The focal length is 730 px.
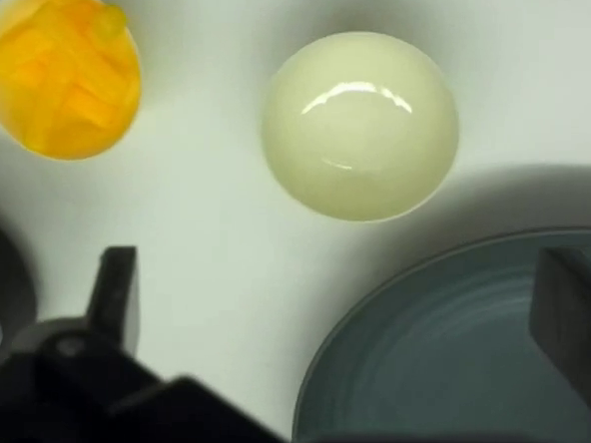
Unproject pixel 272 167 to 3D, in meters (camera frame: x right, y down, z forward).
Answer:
(-0.011, -0.025, 0.335)

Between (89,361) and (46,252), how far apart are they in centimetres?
31.5

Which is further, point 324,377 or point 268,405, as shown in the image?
point 268,405

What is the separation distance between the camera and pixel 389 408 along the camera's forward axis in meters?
0.400

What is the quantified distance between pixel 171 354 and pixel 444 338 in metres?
0.150

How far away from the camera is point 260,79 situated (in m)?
0.348

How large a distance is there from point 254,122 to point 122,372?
26.0 cm

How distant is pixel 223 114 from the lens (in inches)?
14.08

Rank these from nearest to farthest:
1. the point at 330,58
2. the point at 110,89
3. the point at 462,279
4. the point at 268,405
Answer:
the point at 110,89, the point at 330,58, the point at 462,279, the point at 268,405

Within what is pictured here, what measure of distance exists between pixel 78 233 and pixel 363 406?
17.9 cm

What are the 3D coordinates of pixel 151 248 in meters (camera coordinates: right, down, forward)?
(-0.079, 0.015, 0.395)

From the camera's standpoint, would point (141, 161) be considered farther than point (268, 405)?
No

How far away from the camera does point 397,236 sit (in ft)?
1.227

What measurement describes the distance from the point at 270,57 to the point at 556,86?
0.125 m

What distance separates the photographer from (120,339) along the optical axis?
0.403 ft

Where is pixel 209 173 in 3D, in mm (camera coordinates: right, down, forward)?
(-44, -25, 372)

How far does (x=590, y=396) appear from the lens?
0.491 ft

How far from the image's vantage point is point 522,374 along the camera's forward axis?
390 millimetres

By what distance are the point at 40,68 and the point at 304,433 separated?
23.3 centimetres

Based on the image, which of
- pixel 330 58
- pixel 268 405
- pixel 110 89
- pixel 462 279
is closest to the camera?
pixel 110 89

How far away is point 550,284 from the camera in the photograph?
0.163 meters

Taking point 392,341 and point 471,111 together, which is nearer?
point 471,111

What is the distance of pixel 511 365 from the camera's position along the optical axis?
388 mm
